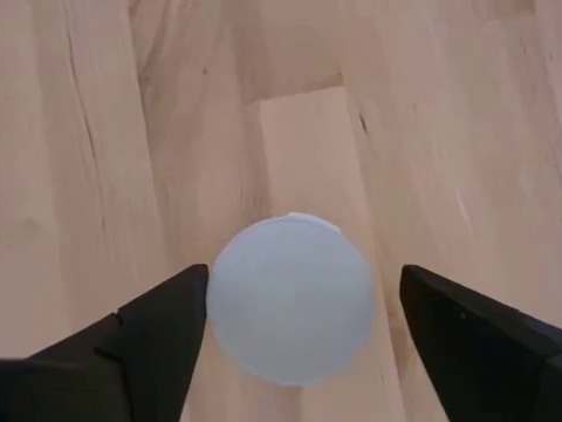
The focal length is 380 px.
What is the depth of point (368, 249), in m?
0.166
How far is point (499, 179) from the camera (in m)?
0.167
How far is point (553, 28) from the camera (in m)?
0.171
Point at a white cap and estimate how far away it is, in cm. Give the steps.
Position in the image: (292, 298)
Opposite edges: (229, 241), (353, 356)
Size in the image = √((353 - 229)² + (356 - 241)²) = 169 px
Real size ≈ 4.4 cm
Depth = focal length × real size / size in the image = 380 × 4.4 / 169 = 9.9 cm
